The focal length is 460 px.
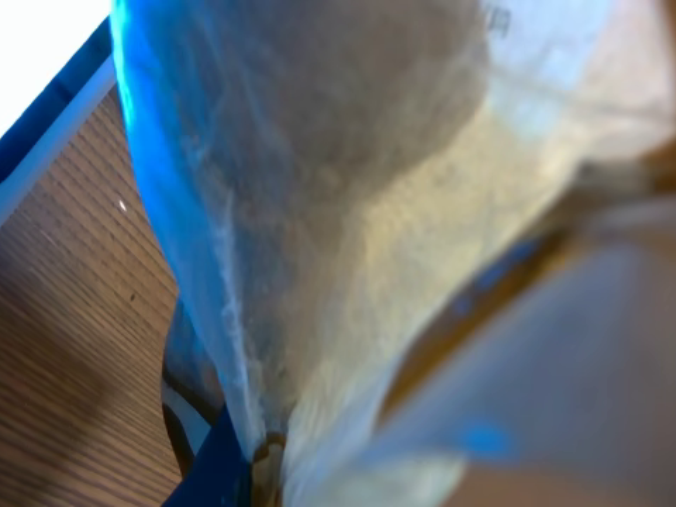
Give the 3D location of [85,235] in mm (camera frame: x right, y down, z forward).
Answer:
(-116, -8, 199)

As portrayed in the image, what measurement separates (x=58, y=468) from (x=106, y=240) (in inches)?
3.98

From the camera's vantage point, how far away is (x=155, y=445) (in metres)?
0.23

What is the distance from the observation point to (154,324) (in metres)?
0.23

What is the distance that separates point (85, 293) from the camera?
196 mm

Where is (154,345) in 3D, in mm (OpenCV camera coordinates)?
(-97, 49, 233)

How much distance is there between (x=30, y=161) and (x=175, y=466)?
0.19 meters

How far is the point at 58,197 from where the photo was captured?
0.19 m

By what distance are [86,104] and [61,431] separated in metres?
0.14

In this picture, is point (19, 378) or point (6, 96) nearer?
point (6, 96)

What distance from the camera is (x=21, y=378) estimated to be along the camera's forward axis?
6.46 inches

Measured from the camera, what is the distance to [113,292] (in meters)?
0.21

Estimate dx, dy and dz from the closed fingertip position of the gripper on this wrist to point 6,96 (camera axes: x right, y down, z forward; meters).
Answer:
(-0.069, -0.072, 0.006)

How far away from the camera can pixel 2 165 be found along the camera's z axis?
100 mm

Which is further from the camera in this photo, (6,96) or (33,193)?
(33,193)

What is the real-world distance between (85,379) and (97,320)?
27mm

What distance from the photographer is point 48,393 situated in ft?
0.57

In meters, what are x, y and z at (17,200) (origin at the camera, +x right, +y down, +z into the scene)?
(-0.082, -0.014, 0.109)

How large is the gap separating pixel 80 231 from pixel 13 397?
75 millimetres

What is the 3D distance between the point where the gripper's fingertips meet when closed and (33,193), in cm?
15.4

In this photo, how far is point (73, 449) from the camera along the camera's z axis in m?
0.18

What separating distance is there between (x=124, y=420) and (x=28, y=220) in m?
0.10
